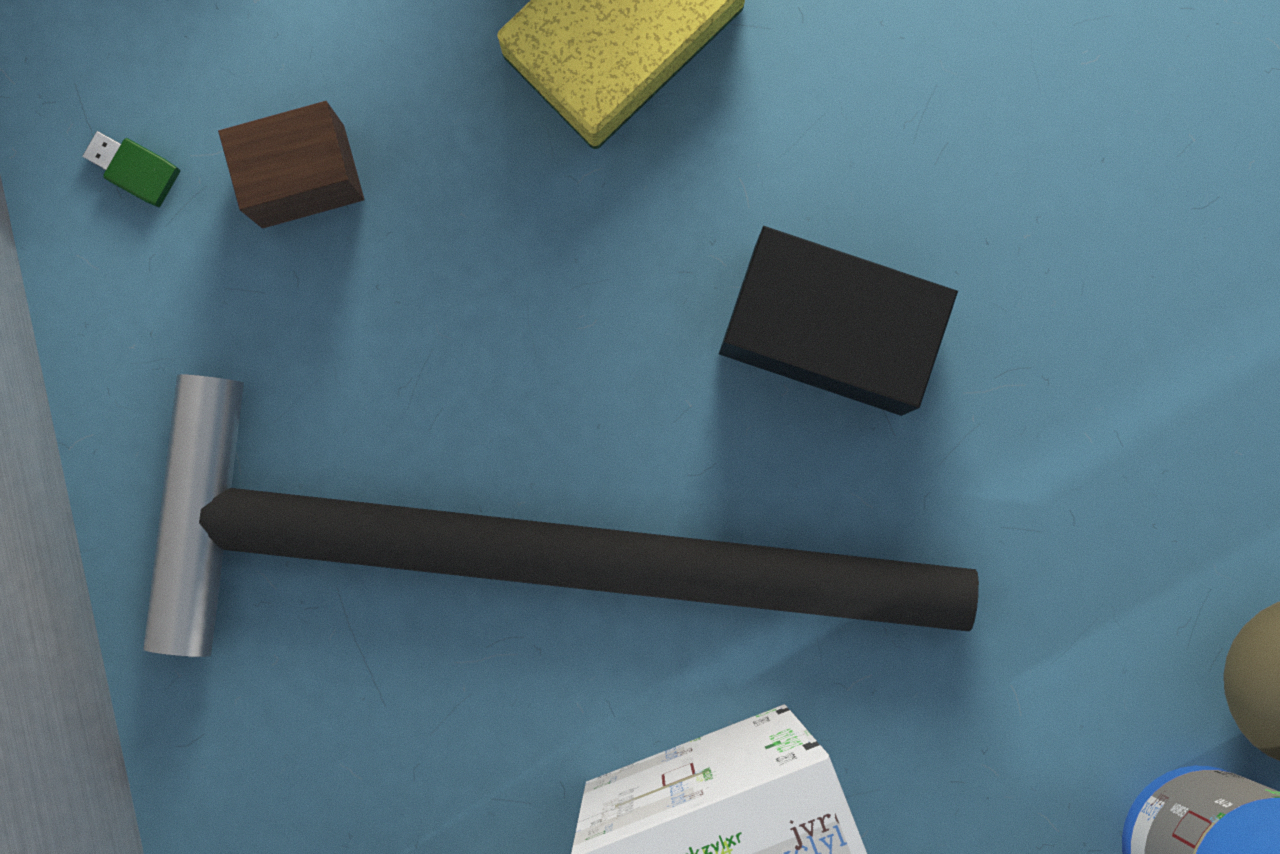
Quick one: depth of the point at (874, 330)?

approx. 760 millimeters

Less than 590 millimeters between the lens and the plug near (133, 168)?

no

Is the box near (838, 322) out past 1400 millimeters from the camera?

no

